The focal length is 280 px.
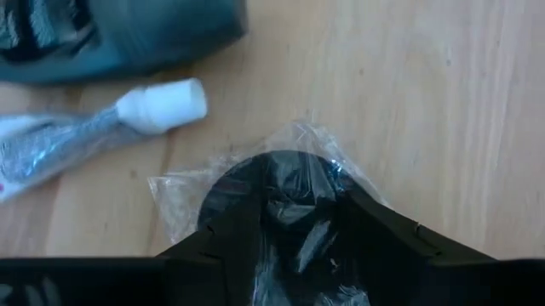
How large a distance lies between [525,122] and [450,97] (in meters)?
0.031

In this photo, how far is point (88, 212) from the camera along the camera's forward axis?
10.5cm

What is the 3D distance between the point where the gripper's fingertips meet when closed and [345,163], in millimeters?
23

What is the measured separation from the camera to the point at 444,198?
0.348 ft

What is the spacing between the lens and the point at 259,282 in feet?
0.328

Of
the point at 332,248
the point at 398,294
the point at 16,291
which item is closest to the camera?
the point at 16,291

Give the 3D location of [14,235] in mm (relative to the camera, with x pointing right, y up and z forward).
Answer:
(-100, -31, 106)

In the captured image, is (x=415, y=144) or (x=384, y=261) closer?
(x=384, y=261)

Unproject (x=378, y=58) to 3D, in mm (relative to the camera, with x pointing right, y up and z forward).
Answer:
(40, 38, 106)

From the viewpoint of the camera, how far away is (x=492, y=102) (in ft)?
0.349

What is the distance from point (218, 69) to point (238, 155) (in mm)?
34

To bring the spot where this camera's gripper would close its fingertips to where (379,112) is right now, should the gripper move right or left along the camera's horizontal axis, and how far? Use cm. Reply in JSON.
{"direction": "right", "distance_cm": 3.0}

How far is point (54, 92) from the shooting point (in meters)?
0.105

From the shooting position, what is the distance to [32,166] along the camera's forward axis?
10.0 cm

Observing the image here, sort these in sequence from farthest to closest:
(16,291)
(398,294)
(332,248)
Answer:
(332,248) > (398,294) > (16,291)

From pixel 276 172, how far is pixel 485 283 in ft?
0.222

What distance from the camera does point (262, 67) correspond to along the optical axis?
4.17 inches

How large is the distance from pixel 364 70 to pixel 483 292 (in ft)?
0.273

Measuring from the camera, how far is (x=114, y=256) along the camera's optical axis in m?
0.106

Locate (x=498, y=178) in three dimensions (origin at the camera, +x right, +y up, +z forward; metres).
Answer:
(0.087, -0.009, 0.106)

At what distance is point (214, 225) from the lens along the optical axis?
2.91 inches

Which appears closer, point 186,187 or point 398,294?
point 398,294

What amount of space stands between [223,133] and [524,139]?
0.116 metres

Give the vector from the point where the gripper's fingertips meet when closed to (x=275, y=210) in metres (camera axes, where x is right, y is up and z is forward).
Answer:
(-0.010, -0.001, -0.010)

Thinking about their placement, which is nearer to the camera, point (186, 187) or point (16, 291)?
point (16, 291)

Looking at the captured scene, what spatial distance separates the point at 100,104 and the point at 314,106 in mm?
82

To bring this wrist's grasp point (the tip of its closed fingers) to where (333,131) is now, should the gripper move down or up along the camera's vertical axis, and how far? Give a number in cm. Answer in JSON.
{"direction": "up", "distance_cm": 2.8}
